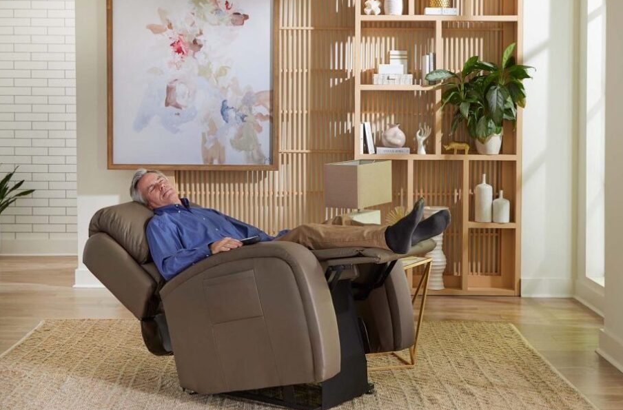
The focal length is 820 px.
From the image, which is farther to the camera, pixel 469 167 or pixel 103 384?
pixel 469 167

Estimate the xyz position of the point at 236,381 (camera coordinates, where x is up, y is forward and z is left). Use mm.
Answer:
(-742, 3465, 315)

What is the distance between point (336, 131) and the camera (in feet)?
20.7

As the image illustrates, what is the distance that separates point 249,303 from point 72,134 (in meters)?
5.45

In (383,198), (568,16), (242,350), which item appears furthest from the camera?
(568,16)

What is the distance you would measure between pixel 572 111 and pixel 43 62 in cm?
507

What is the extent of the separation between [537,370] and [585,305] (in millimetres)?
1835

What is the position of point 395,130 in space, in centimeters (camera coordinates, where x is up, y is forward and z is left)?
(55, 610, -62)

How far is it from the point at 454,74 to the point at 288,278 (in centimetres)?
323

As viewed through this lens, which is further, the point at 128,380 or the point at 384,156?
the point at 384,156

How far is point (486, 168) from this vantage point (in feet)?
20.6

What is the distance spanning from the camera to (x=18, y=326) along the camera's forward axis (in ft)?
16.8

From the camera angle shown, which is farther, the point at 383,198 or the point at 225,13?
the point at 225,13

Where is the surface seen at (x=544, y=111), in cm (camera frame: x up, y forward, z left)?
(69, 611, -172)

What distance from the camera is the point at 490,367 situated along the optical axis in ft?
13.7

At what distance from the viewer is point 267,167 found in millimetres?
6162

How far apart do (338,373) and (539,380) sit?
110 centimetres

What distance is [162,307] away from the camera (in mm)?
3738

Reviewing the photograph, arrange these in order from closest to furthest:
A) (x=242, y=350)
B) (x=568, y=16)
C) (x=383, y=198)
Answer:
(x=242, y=350) → (x=383, y=198) → (x=568, y=16)

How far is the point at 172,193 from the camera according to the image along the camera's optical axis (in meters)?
4.05

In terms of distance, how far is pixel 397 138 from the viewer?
6091mm

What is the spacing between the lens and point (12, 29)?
8.12 m

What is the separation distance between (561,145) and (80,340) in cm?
367
